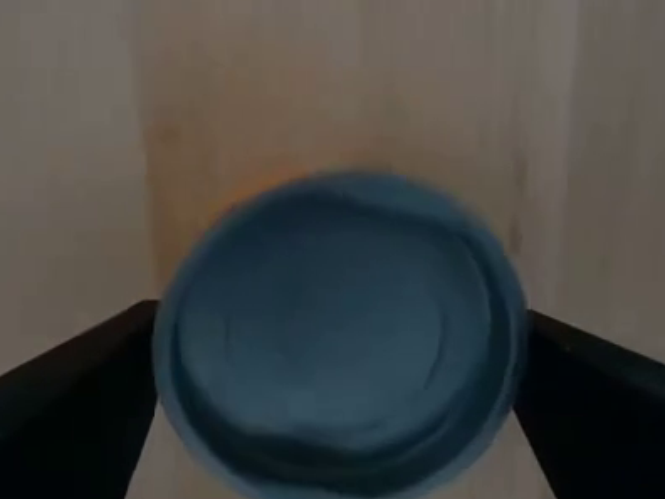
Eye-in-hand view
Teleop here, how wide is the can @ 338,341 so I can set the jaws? 6.0 cm
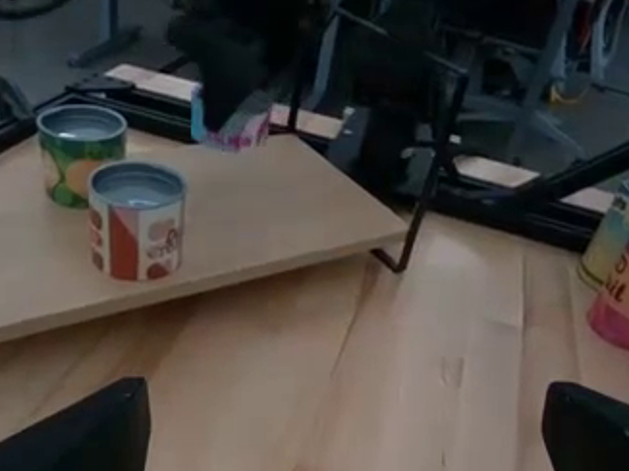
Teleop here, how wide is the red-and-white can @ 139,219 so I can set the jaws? 5.9 cm
